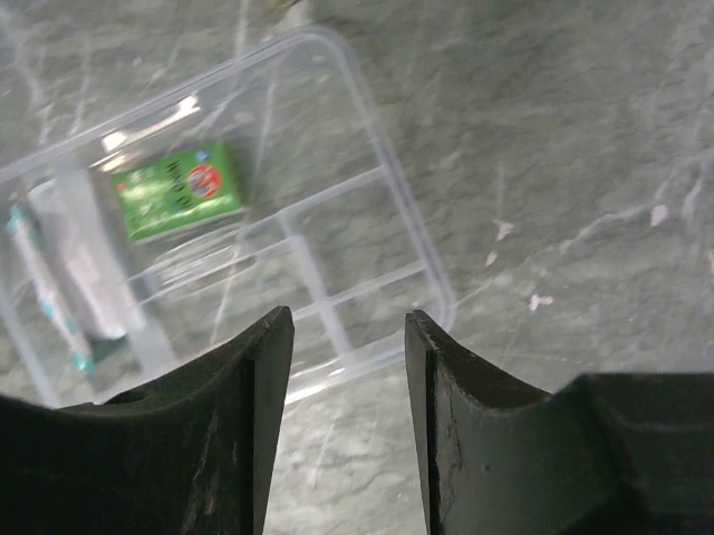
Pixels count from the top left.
- From the camera, how far is the spot at pixel (417, 331)?
Options: 2.2 in | 4.8 in | 10.3 in
- 4.8 in
- From this vantage point, how far off is the spot at pixel (109, 484)?
Options: 0.9 in | 2.0 in
- 2.0 in
- How far is the spot at pixel (286, 294) to the spot at pixel (474, 317)?
Options: 6.8 in | 2.2 in | 3.9 in
- 3.9 in
- Could you work out the distance between the spot at pixel (435, 178) and the spot at pixel (417, 331)?
Options: 4.7 in | 2.3 in
- 4.7 in
- The spot at pixel (435, 178) — depth?
Options: 8.7 in | 14.8 in
- 8.7 in
- So how far away from us is the spot at pixel (474, 317) in this picture?
Options: 8.9 in | 4.7 in | 2.5 in | 1.3 in
- 8.9 in
- how far away is the spot at pixel (209, 40) from the spot at pixel (109, 484)
Options: 8.8 in | 5.6 in
- 8.8 in
- Which is nearer to the camera, would you say: the spot at pixel (679, 475) or the spot at pixel (286, 294)?
Options: the spot at pixel (679, 475) | the spot at pixel (286, 294)
- the spot at pixel (679, 475)
